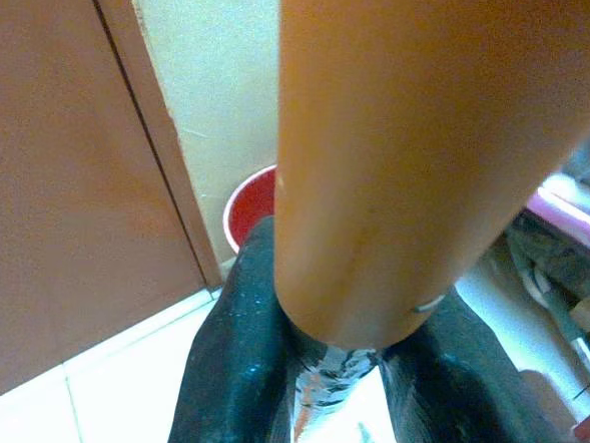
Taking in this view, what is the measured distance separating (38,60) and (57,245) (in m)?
0.312

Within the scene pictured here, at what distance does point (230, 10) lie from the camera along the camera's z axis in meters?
0.565

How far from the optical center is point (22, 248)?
65.0 centimetres

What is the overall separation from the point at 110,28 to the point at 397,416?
57.0 centimetres

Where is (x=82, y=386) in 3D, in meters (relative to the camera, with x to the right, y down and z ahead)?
(-0.425, 0.330, 0.805)

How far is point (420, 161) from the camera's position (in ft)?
0.146

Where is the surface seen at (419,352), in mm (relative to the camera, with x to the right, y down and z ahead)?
(20, 21, 65)

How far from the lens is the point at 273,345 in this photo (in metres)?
0.061

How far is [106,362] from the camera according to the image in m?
0.831

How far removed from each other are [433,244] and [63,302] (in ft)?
2.838

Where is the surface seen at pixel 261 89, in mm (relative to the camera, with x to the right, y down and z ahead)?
(-54, -216, 673)

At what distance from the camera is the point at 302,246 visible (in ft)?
0.202

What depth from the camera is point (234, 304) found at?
0.213 feet

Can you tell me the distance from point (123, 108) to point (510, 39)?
625 millimetres

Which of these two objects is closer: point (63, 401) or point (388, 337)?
point (388, 337)

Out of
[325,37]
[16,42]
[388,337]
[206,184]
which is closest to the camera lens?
[325,37]

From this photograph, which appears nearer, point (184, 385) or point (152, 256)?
point (184, 385)

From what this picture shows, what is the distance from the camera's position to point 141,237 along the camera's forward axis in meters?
0.759

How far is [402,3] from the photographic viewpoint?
0.115 ft

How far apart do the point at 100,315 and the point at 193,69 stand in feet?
1.798

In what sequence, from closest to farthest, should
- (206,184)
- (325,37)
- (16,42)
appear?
1. (325,37)
2. (16,42)
3. (206,184)

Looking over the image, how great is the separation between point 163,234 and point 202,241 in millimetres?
87
